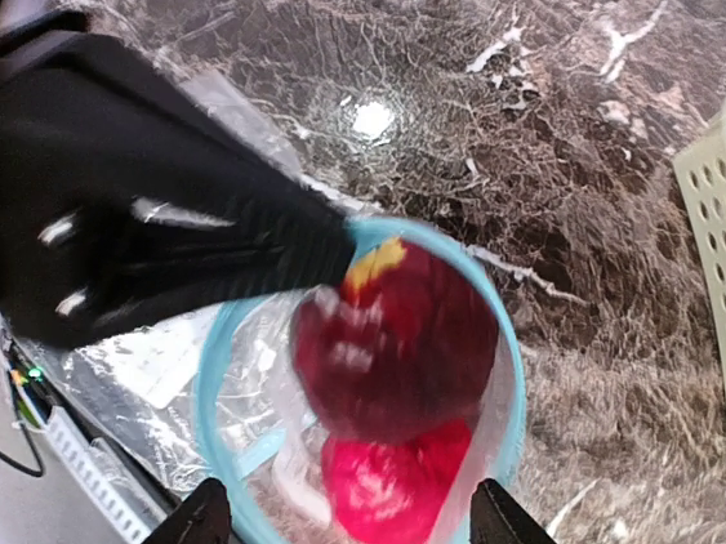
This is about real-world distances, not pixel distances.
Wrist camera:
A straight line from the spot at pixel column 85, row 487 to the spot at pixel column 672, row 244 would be 46.0 cm long.
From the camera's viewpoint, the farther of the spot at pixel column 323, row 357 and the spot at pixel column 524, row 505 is the spot at pixel column 524, row 505.
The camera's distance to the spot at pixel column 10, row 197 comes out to 6.0 cm.
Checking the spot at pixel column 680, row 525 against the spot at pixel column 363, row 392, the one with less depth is the spot at pixel column 363, row 392.
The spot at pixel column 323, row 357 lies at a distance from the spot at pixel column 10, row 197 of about 8.5 cm.
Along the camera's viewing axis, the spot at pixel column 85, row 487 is 30.1 cm out.
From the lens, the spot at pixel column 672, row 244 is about 18.4 cm away.
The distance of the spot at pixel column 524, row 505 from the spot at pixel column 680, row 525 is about 10.0 cm.
